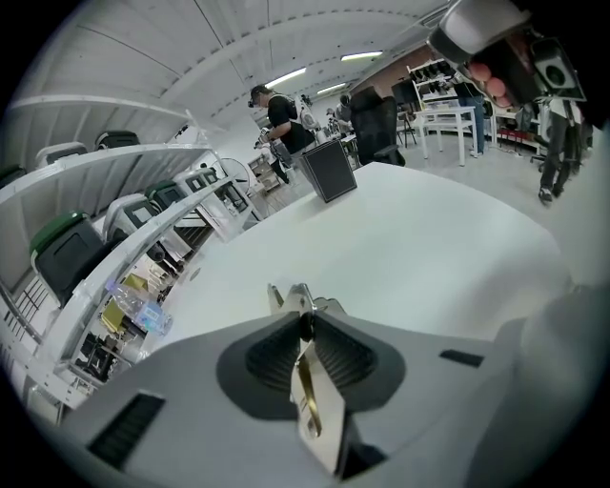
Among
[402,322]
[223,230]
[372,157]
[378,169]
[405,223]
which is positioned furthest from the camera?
[223,230]

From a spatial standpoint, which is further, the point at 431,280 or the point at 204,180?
the point at 204,180

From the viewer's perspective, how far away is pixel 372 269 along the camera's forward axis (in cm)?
15.5

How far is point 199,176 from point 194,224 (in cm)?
333.5

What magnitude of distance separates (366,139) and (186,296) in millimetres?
1609

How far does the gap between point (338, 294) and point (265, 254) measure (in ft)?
0.61

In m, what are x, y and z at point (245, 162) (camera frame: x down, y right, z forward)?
(-2.499, -1.847, 3.896)

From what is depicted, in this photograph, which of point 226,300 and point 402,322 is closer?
point 402,322

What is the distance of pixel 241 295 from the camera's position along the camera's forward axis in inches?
8.95

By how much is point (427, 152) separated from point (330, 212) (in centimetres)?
316.2

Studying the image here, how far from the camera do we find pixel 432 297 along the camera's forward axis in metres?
0.10

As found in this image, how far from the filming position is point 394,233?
17.4 centimetres

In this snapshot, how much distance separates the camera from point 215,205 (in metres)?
1.63

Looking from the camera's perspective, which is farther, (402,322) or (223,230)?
(223,230)

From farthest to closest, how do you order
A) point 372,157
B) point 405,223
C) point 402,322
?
point 372,157 → point 405,223 → point 402,322

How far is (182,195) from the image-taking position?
0.84m

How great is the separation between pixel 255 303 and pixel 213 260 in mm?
316

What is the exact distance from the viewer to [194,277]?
15.99 inches

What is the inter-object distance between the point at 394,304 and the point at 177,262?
398.8 centimetres

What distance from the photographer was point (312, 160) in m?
0.27

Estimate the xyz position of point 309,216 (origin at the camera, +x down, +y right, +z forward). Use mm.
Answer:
(-60, 8, 318)

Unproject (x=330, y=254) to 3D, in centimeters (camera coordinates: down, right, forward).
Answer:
(1.5, 3.5, 20.5)

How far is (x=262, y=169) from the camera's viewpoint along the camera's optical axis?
421.1cm
